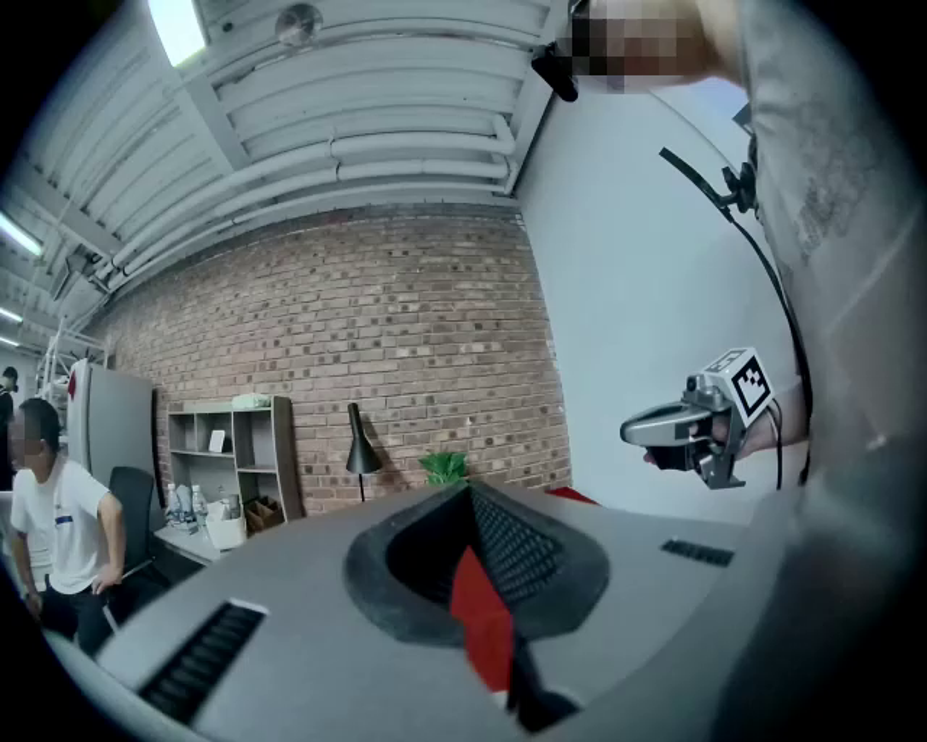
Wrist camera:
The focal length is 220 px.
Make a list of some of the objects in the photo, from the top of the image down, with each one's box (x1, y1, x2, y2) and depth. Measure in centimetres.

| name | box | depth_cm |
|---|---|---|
| black lamp | [346, 403, 382, 501] | 74.0 |
| green plant | [420, 452, 466, 484] | 86.0 |

